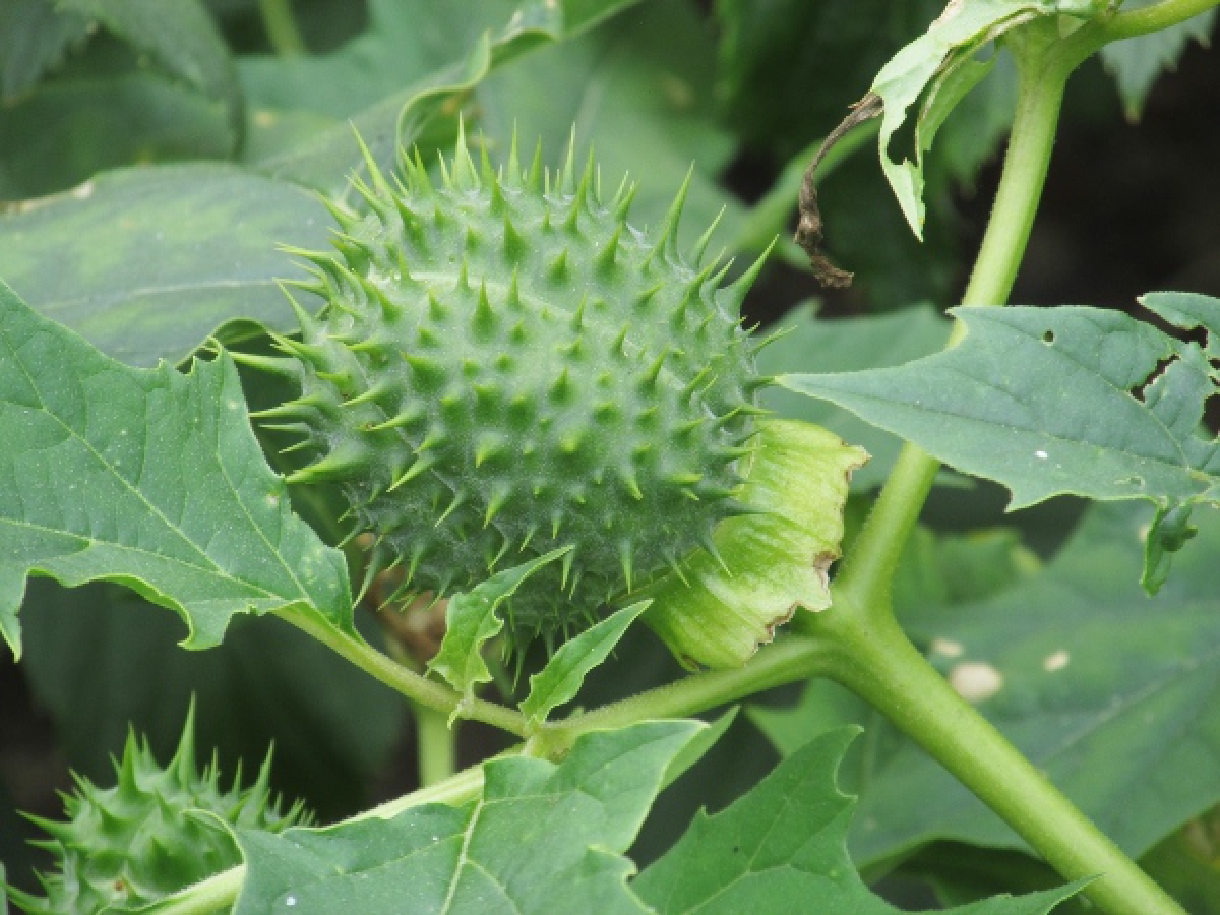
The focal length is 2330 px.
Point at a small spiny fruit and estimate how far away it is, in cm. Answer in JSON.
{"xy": [523, 381], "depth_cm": 18.4}
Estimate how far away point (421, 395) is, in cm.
18.5
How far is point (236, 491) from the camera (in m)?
0.188
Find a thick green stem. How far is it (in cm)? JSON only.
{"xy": [981, 291], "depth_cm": 20.0}
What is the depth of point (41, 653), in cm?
29.5
